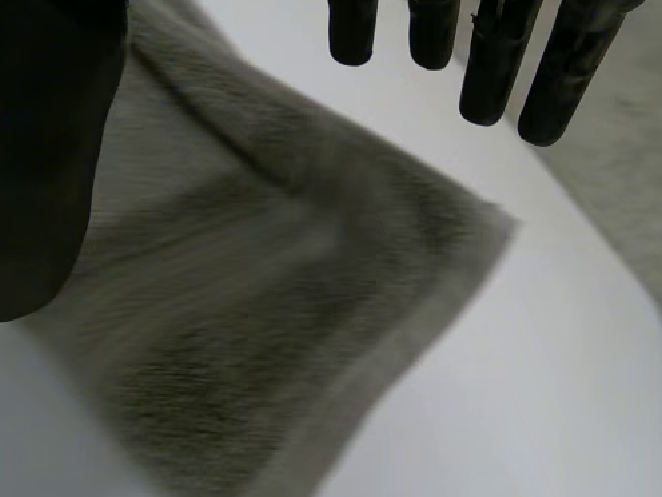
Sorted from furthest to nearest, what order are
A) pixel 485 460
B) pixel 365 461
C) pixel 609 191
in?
pixel 609 191 > pixel 485 460 > pixel 365 461

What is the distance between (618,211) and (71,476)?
2.070ft

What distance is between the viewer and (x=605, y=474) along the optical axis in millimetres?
387

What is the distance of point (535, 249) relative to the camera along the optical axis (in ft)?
1.68

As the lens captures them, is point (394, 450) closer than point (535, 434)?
Yes

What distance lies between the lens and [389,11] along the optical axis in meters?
0.61

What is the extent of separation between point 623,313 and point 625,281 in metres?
0.07

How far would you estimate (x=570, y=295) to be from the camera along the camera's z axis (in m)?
0.51

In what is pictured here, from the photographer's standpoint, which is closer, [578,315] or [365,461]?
[365,461]

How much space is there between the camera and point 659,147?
575mm

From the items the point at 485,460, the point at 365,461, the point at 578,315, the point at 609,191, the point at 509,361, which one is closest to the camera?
the point at 365,461

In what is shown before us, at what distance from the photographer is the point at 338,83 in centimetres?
44.5

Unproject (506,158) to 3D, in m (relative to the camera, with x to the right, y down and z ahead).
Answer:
(0.202, -0.104, 0.605)

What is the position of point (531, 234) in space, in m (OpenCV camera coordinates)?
(0.200, -0.014, 0.525)

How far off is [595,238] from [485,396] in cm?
39.7

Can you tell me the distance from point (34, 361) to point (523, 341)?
336 mm

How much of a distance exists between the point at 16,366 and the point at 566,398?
1.226 feet

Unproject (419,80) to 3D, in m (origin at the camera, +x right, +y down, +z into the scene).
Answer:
(0.095, -0.179, 0.562)

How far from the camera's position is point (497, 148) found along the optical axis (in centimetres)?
60.3

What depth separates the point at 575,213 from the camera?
644mm

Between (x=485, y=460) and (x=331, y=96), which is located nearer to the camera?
(x=485, y=460)

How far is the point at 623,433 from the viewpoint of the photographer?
0.44 meters

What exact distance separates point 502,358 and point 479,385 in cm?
4.2
